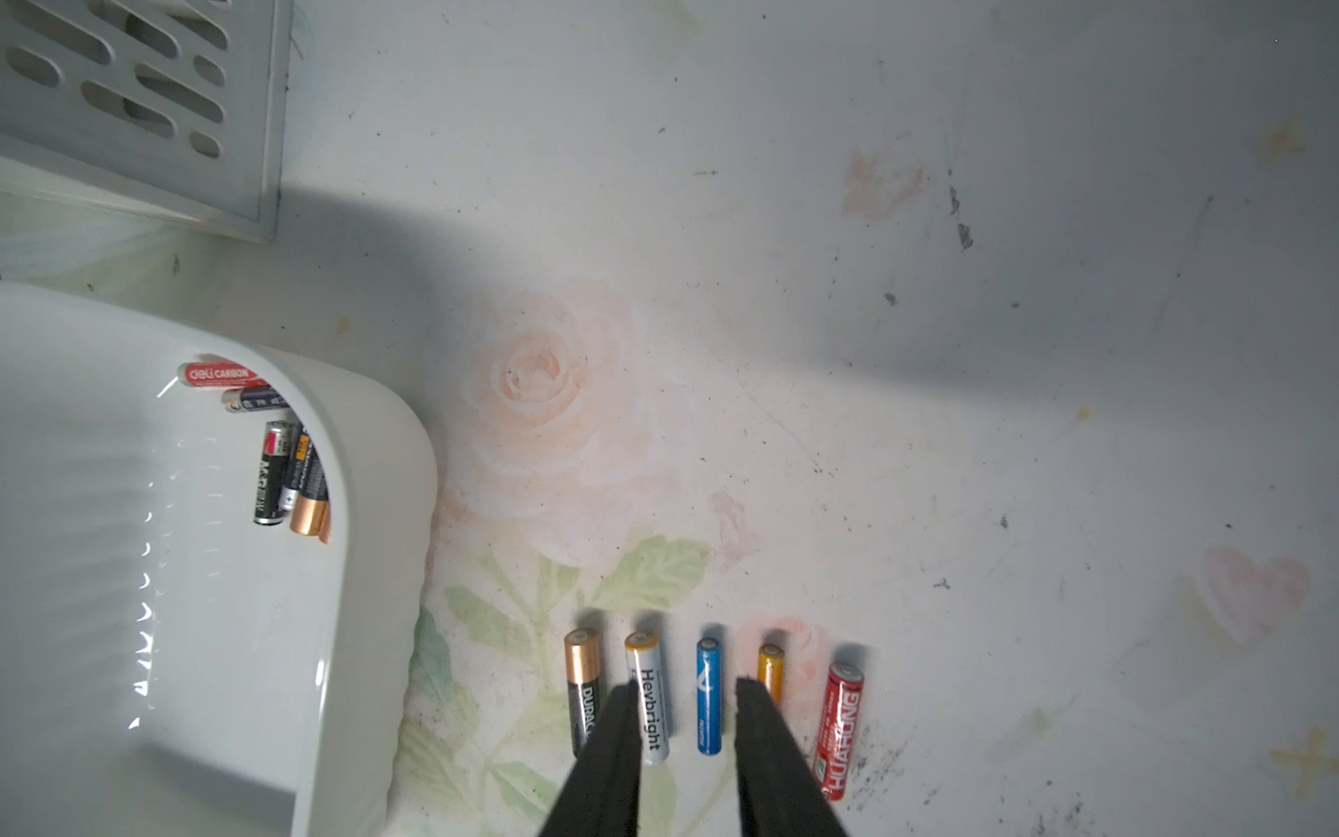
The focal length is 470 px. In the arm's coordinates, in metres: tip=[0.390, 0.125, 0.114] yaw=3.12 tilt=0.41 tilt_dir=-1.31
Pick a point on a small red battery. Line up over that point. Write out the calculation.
Small red battery: at (844, 675)
Where the gripper would land: (704, 542)
Error right in the picture ≈ 0.055 m
Error up in the picture ≈ -0.045 m
Picture right, in the arm's axes = (cos(yaw), sin(yaw)) = (cos(3.12), sin(3.12)) = (-1.000, 0.022)
Picture up, in the arm's axes = (-sin(yaw), cos(yaw)) = (-0.022, -1.000)
Move = error right * picture right + error up * picture up = 0.055 * (-1.000, 0.022) + (-0.045) * (-0.022, -1.000) = (-0.054, 0.046) m
Target = tip + move = (0.390, 0.125) + (-0.054, 0.046) = (0.336, 0.171) m
Distance to move = sqrt((-0.054)^2 + 0.046^2) = 0.071 m
Lined up to begin with (within 0.02 m)? 0.071 >= 0.02, so no
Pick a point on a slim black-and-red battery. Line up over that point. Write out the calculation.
Slim black-and-red battery: at (276, 443)
Where the gripper would land: (704, 542)
Error right in the picture ≈ -0.186 m
Error up in the picture ≈ 0.037 m
Picture right, in the arm's axes = (cos(yaw), sin(yaw)) = (cos(3.12), sin(3.12)) = (-1.000, 0.022)
Picture up, in the arm's axes = (-sin(yaw), cos(yaw)) = (-0.022, -1.000)
Move = error right * picture right + error up * picture up = -0.186 * (-1.000, 0.022) + 0.037 * (-0.022, -1.000) = (0.185, -0.041) m
Target = tip + move = (0.390, 0.125) + (0.185, -0.041) = (0.575, 0.084) m
Distance to move = sqrt(0.185^2 + (-0.041)^2) = 0.189 m
Lined up to begin with (within 0.02 m)? 0.189 >= 0.02, so no
